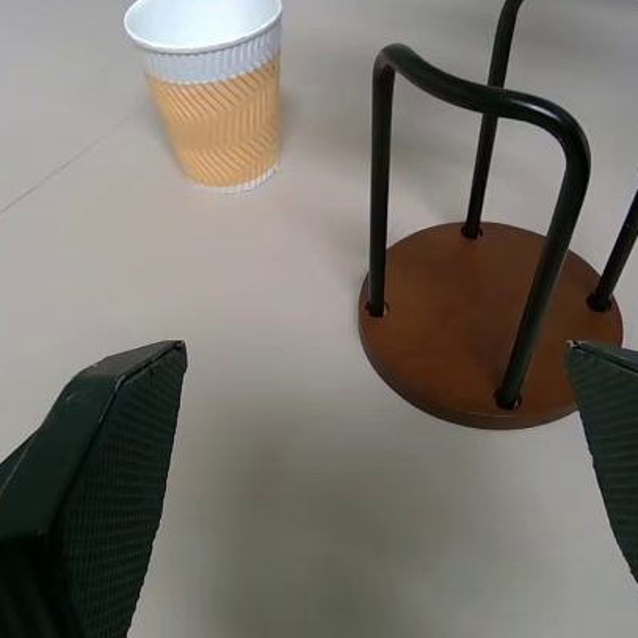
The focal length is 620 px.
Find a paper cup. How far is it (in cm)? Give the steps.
Position in the image: (217, 96)
Edges: (149, 84), (278, 84)
Span in pixels = 278 - 149 = 129 px
Actual span: about 6.0 cm
Depth = focal length * actual span / span in pixels = 620 * 6.0 / 129 = 28.8 cm
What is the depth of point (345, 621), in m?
0.171
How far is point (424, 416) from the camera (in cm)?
23.1
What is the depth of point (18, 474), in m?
0.064
